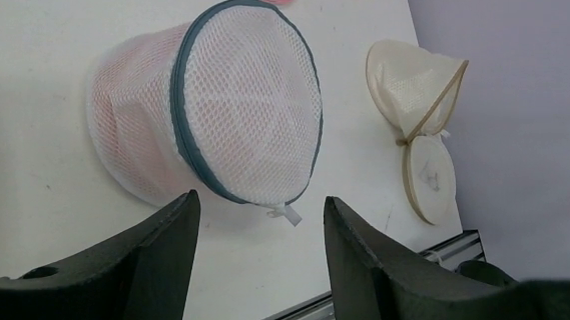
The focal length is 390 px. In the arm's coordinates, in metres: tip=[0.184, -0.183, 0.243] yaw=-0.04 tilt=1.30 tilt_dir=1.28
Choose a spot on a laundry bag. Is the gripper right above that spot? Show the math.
Laundry bag: pixel (212, 96)
Where the gripper would land: (80, 244)
Error right in the image ~ 0.027 m
Error up in the image ~ 0.086 m
Image right, in the arm's axes = (cos(yaw), sin(yaw)) = (cos(-0.04), sin(-0.04)) = (0.999, -0.040)
Image up, in the arm's axes = (-sin(yaw), cos(yaw)) = (0.040, 0.999)
Move = error right * image right + error up * image up = 0.027 * (0.999, -0.040) + 0.086 * (0.040, 0.999) = (0.030, 0.085) m
Goal = tip + move = (0.184, -0.183) + (0.030, 0.085) = (0.214, -0.098) m
Distance to move = sqrt(0.030**2 + 0.085**2) = 0.090 m
Lined up (within 0.02 m)? 0.090 >= 0.02, so no
